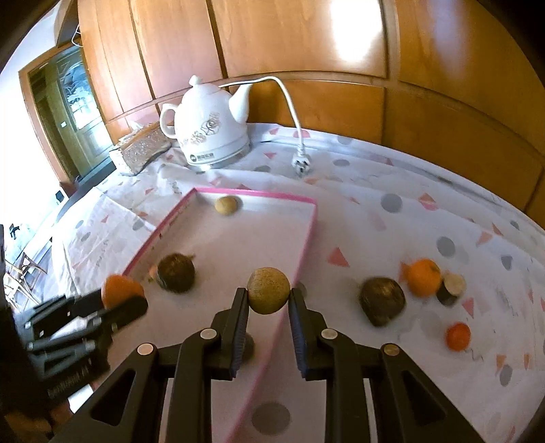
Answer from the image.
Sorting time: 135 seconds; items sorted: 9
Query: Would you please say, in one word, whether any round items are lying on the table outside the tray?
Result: Yes
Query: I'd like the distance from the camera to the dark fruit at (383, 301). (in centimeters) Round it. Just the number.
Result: 16
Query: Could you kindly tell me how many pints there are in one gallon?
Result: 8 pints
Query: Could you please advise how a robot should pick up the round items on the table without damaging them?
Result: Grip each one gently around its middle, with just enough force to keep it from slipping.
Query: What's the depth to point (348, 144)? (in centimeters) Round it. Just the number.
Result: 34
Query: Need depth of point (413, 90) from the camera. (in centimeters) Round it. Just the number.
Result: 23
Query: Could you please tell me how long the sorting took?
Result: 135 seconds
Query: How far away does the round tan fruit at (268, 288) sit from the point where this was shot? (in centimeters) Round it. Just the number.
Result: 11
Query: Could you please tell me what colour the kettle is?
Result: Mostly white
